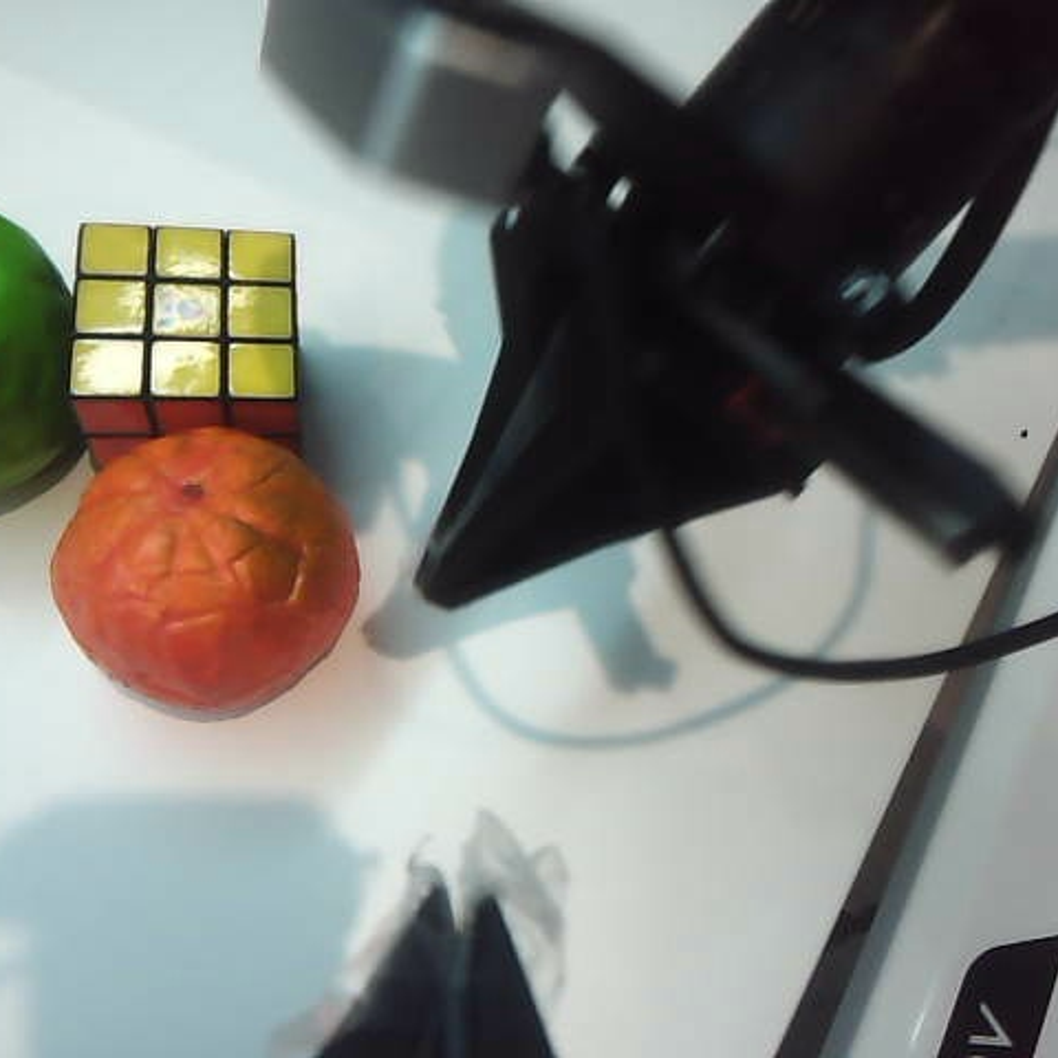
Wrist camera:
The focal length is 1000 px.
In the image, to move the orange fruit @ x=206, y=563 to the cube @ x=186, y=342, is the direction down or up?
A. up
B. down
A
Quick one: the orange fruit @ x=206, y=563 wider than 110 mm?
A. No
B. Yes
A
